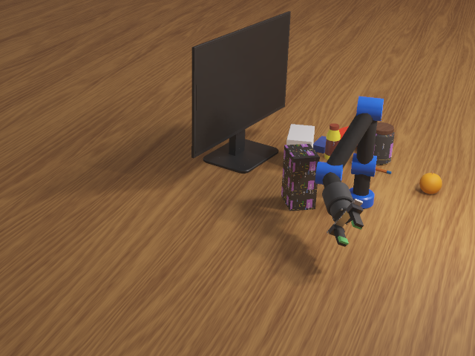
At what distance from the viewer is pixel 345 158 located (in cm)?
191.9

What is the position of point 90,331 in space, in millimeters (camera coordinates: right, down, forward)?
(-307, 323, 1556)

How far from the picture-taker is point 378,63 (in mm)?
3335

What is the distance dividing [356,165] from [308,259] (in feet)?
1.125

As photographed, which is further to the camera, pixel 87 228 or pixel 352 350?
pixel 87 228

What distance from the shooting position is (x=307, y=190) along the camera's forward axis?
6.694 ft

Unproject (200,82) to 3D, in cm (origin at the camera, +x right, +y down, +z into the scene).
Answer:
(-10.2, -26.5, 206.3)

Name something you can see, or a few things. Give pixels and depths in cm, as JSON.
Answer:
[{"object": "bottle", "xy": [332, 139], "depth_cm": 234.1}, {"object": "jar", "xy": [384, 143], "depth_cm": 231.0}]

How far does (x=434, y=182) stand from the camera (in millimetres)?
2144

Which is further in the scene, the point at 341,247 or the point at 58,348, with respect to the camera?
the point at 341,247

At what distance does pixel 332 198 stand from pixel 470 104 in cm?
129.6

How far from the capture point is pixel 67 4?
13.653ft

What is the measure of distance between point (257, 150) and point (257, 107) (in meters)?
0.139

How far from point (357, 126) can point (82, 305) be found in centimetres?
82.4

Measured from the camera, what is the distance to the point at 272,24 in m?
2.317

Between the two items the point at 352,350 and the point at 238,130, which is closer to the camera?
the point at 352,350

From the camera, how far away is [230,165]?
229.5cm

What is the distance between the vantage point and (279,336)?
61.47 inches
